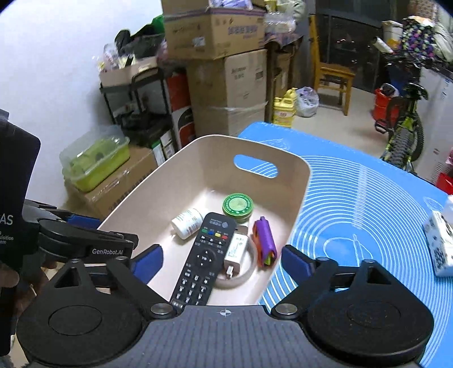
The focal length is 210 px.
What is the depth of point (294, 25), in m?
1.101
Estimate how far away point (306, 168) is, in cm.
28.4
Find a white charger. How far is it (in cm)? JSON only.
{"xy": [236, 250], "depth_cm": 28.3}
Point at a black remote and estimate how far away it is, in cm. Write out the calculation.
Pixel: (206, 257)
Endpoints: (187, 257), (221, 270)
Span in the image = sqrt((221 - 187)^2 + (270 - 257)^2) = 36 px
True span: about 4.9 cm
Depth = focal length * true span / span in the image = 210 * 4.9 / 36 = 28.6 cm
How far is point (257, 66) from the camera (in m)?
0.928
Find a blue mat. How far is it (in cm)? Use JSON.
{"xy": [354, 203], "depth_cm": 37.2}
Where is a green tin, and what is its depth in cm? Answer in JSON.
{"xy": [237, 205], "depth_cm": 32.5}
